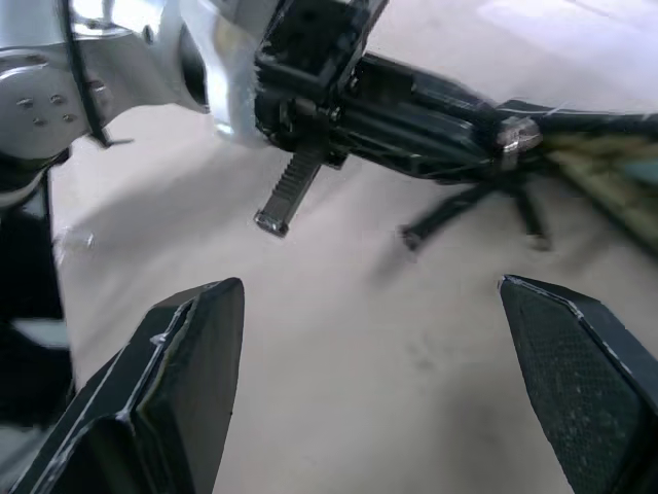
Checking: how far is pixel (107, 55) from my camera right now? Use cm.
18.7 centimetres

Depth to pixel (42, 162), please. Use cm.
22.0 centimetres

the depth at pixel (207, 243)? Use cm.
25.5 centimetres

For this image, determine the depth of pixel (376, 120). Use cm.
14.6 centimetres

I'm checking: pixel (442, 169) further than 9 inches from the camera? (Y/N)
N

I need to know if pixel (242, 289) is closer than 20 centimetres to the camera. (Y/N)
Y

